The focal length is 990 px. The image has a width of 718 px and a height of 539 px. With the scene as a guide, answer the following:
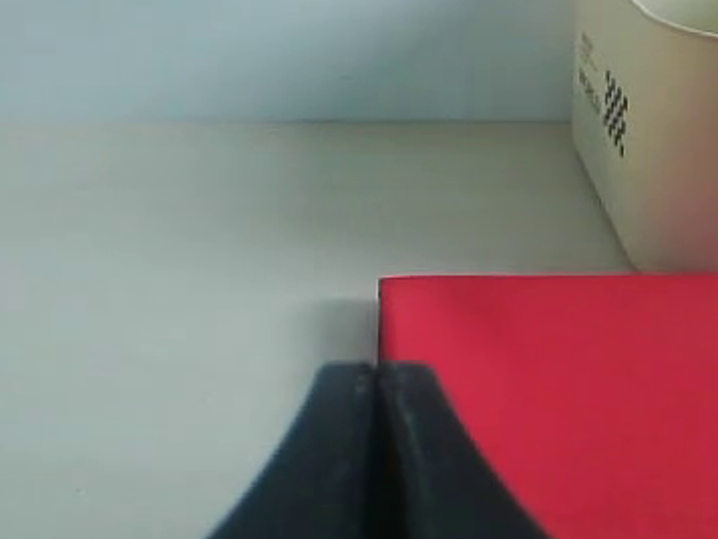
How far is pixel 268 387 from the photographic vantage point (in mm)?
438

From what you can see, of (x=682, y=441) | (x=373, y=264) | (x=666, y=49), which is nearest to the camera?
(x=682, y=441)

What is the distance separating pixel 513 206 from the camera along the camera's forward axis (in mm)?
571

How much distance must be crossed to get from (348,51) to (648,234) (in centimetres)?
25.5

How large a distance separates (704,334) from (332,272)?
0.607 ft

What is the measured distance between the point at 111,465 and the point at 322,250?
0.574 ft

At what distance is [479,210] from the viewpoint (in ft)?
1.860

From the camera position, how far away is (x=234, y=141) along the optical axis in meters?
0.650

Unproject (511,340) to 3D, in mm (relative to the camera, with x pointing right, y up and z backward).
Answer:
(64, -30, -419)

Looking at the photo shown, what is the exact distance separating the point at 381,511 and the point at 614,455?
28.5 centimetres

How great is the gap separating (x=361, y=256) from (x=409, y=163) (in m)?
0.113

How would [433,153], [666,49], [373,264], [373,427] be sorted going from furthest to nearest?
[433,153] > [373,264] > [666,49] > [373,427]

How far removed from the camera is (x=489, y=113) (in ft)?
2.202

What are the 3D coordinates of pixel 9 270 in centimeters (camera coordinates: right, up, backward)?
(-18.1, 0.0, -52.1)

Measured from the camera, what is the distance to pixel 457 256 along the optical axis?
0.525 m

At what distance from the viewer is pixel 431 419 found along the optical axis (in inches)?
4.03

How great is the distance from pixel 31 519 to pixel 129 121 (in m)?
0.358

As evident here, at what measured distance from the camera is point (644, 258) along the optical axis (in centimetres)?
49.2

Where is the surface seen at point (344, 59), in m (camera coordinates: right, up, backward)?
(-0.009, 0.140, -0.650)

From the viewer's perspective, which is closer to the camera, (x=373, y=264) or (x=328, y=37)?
(x=373, y=264)

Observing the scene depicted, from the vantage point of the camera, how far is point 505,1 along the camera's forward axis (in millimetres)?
624

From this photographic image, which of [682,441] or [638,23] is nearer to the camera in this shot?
[682,441]

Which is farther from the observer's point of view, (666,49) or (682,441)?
(666,49)
